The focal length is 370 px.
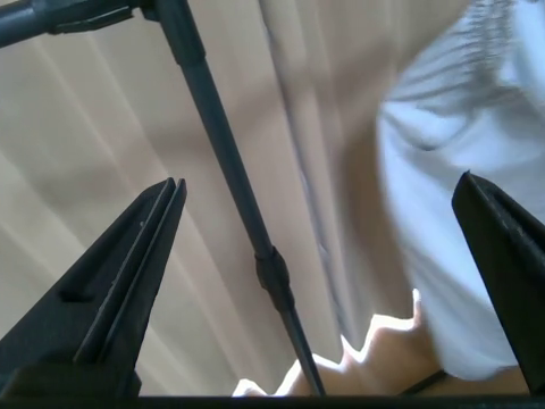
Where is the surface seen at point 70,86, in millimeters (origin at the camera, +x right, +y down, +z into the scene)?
(-261, -152, 488)

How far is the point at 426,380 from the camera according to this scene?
101.6 centimetres

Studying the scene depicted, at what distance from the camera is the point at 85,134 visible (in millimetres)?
531

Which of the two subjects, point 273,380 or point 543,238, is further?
point 273,380

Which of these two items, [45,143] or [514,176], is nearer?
[514,176]

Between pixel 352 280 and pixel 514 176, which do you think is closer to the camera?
pixel 514 176

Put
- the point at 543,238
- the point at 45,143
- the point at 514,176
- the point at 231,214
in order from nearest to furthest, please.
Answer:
the point at 543,238 → the point at 514,176 → the point at 45,143 → the point at 231,214

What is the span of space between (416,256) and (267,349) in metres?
0.593

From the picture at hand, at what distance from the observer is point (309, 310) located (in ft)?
3.078

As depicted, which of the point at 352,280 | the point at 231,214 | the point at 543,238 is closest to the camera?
the point at 543,238

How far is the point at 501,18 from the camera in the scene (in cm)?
31.8

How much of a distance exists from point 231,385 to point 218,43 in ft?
3.059

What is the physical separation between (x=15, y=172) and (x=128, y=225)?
1.620 ft

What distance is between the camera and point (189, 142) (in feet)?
1.923

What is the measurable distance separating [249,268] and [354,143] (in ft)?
1.119

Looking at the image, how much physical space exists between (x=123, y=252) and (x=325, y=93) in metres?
0.549

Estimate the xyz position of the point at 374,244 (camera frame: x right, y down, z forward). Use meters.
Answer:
(0.246, 0.099, 0.905)

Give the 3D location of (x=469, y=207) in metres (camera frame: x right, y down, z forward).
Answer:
(0.075, 0.001, 0.139)

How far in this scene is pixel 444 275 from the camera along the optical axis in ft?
1.708

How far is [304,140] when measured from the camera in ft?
2.020

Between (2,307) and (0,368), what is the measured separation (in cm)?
71.1

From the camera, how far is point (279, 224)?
2.461 ft

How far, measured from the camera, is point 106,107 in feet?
1.655
